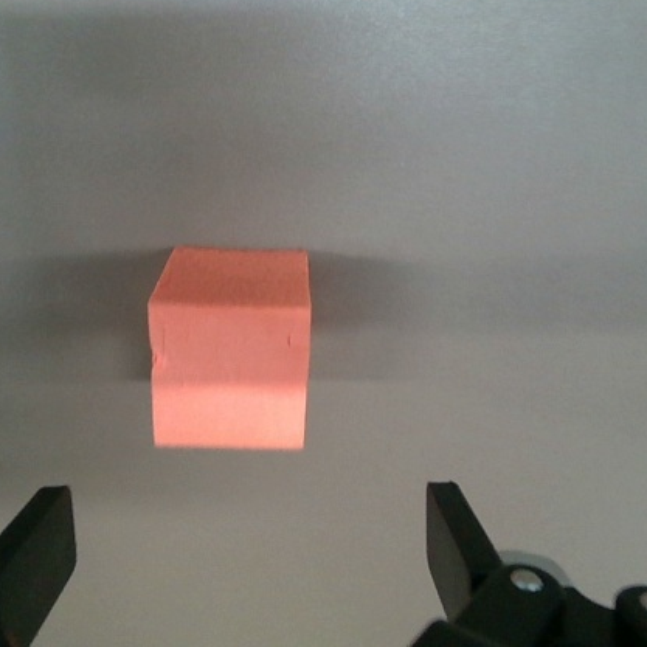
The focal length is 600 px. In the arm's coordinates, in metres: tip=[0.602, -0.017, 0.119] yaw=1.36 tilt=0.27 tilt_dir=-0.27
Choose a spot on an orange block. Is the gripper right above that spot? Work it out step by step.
Orange block: at (230, 312)
Going straight down, the gripper lands at: (262, 369)
Gap right in the picture ~ -0.012 m
Gap up in the picture ~ 0.022 m
Picture right, in the arm's axes = (cos(yaw), sin(yaw)) = (cos(1.36), sin(1.36)) = (0.209, 0.978)
Picture up, in the arm's axes = (-sin(yaw), cos(yaw)) = (-0.978, 0.209)
Move = gap right * picture right + gap up * picture up = -0.012 * (0.209, 0.978) + 0.022 * (-0.978, 0.209) = (-0.024, -0.007) m
New position = tip + move = (0.602, -0.017) + (-0.024, -0.007) = (0.578, -0.024) m
Length of the move = sqrt((-0.024)**2 + (-0.007)**2) = 0.025 m
Lined up (within 0.02 m)? 0.025 >= 0.02, so no
